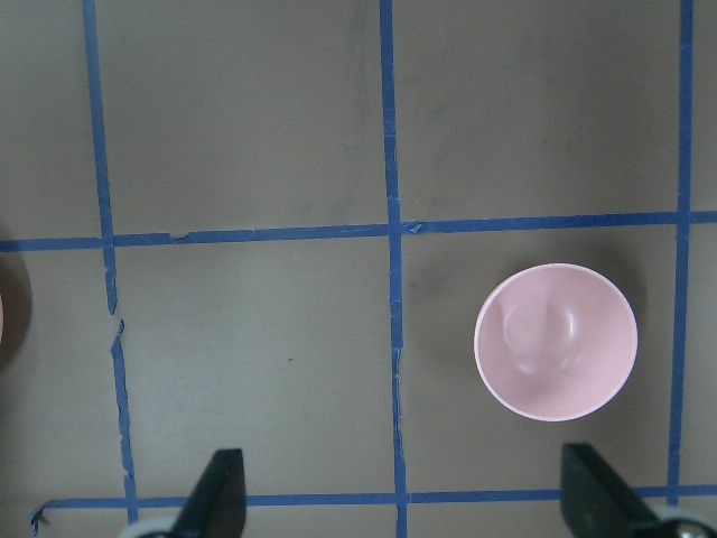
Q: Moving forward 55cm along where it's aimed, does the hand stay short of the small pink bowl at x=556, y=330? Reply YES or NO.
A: NO
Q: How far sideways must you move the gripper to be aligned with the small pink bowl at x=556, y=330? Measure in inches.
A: 5.9in right
